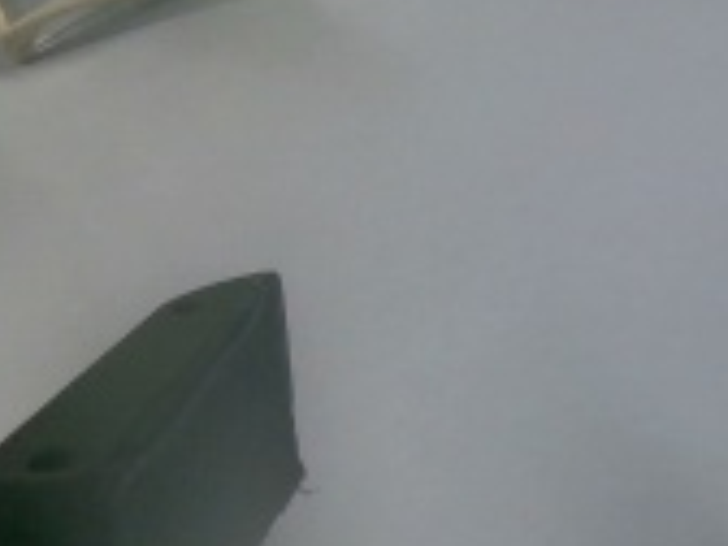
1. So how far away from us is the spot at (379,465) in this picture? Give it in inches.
7.1 inches or so.
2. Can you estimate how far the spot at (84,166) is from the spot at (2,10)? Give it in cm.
Best guess: 8.5 centimeters.
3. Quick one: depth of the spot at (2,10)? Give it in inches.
Around 12.6 inches.
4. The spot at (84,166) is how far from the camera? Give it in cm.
Maybe 26.6 centimeters.
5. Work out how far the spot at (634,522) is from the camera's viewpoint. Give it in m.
The spot at (634,522) sits about 0.157 meters away.
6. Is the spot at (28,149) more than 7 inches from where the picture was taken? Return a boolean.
True
